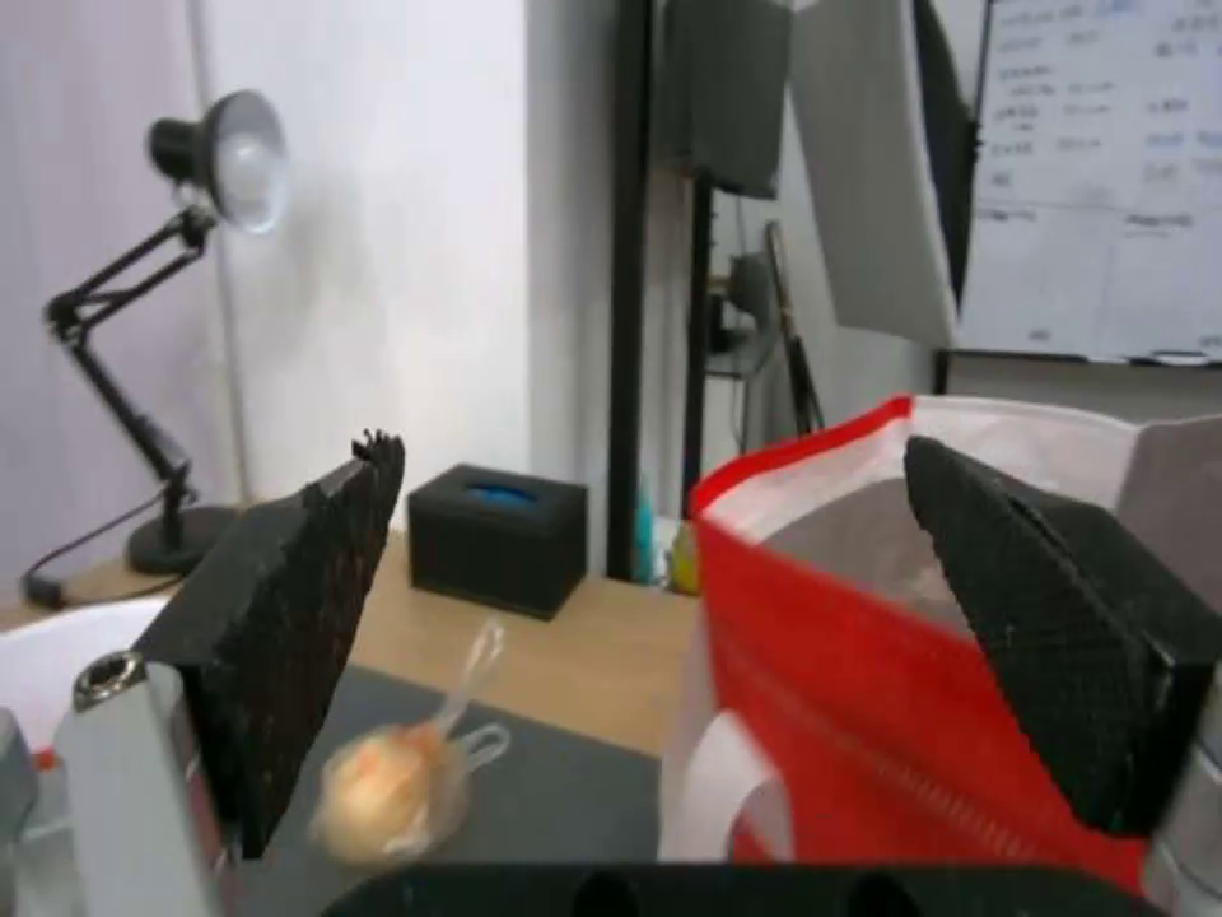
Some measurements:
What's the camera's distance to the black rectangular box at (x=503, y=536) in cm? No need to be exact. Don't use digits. seventy-three centimetres
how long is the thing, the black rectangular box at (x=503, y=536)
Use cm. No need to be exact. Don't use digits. twenty-three centimetres
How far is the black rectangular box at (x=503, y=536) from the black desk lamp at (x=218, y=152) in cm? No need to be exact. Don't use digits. forty-six centimetres
